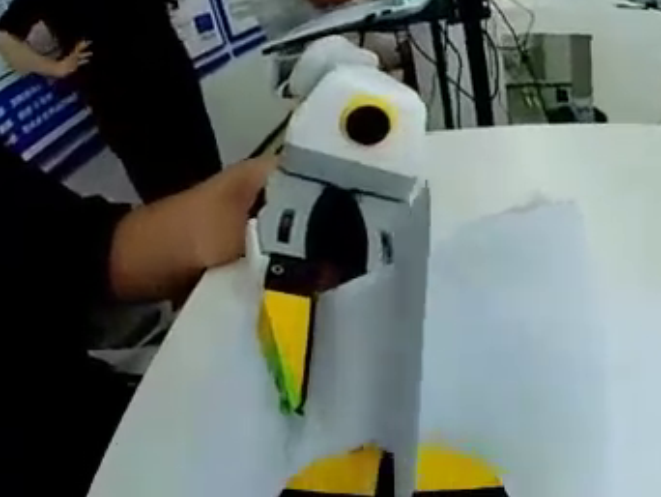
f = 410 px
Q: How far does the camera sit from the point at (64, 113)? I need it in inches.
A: 50.3 in
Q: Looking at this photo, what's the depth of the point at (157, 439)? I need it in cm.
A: 22.2 cm
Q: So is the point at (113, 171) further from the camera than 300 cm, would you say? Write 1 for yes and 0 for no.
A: 0
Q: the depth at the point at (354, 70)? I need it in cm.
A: 19.8 cm
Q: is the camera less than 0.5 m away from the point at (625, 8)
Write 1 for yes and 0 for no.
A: 0
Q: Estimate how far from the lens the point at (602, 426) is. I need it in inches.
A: 5.9 in
